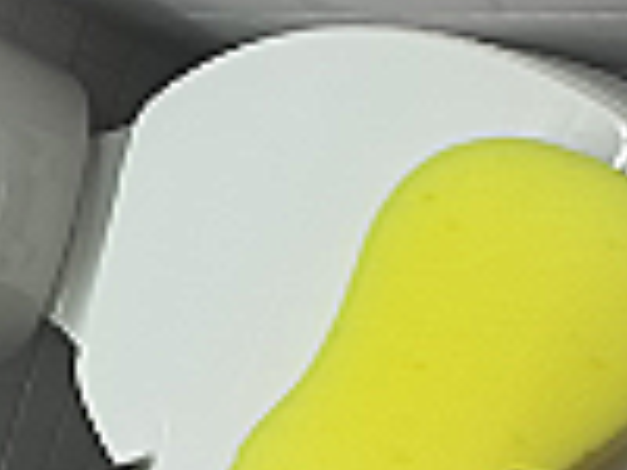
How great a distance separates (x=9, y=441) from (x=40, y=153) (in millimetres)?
546

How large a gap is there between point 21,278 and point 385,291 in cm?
38.7

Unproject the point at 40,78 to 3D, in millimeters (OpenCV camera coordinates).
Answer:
(-248, -144, 471)

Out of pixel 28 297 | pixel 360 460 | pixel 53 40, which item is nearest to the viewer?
pixel 360 460

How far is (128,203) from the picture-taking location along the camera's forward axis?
473 mm

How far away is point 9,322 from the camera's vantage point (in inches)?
19.69

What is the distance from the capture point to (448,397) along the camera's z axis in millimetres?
214

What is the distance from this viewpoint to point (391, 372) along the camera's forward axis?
0.750 ft

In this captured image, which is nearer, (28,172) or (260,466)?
(260,466)

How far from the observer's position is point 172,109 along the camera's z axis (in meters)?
0.467

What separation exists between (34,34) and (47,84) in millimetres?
237

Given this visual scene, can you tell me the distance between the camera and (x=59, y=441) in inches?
33.23

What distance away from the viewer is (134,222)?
1.509 ft

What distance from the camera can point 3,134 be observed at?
439 mm

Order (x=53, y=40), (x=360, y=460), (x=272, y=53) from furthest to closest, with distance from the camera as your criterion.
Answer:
(x=53, y=40), (x=272, y=53), (x=360, y=460)

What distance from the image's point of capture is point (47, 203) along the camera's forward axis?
18.57 inches

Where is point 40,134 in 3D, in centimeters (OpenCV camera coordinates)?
(-24.3, -9.0, 46.0)

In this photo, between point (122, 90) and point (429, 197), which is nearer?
point (429, 197)

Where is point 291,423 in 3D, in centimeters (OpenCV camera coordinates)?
(-1.0, 8.5, 24.9)

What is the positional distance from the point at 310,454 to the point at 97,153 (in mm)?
393

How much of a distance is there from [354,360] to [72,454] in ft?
2.710

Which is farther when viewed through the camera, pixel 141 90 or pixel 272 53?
pixel 141 90

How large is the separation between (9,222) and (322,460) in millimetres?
363
